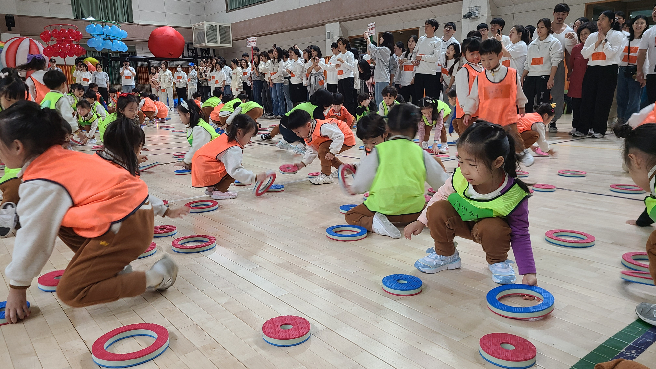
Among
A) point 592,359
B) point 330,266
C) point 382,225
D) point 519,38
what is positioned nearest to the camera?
point 592,359

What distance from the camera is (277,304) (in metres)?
2.10

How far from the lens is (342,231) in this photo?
128 inches

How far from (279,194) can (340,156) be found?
2.21 m

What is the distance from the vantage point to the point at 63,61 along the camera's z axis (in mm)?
20016

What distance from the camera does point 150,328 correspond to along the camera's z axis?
1.82 m

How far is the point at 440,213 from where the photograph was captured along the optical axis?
90.7 inches

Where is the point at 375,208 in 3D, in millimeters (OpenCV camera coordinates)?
(329, 164, 3189)

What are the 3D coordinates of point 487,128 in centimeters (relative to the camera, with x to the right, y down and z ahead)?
(71, -25, 203)

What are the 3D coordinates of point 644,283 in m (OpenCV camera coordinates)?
(1.53, 0.48, 2.21)

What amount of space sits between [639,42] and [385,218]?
20.9ft

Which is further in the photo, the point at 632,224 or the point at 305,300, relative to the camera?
the point at 632,224

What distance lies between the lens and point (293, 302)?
213 cm

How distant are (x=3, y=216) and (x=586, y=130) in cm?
789

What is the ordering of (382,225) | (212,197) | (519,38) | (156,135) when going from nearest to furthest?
(382,225), (212,197), (519,38), (156,135)

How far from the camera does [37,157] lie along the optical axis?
6.10 feet

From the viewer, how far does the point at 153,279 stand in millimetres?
2094

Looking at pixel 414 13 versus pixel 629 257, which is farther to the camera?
pixel 414 13

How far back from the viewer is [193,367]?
162 cm

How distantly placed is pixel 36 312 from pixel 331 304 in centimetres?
132

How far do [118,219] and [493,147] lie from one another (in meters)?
1.62

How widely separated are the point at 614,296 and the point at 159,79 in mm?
18140

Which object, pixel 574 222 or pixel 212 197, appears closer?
pixel 574 222
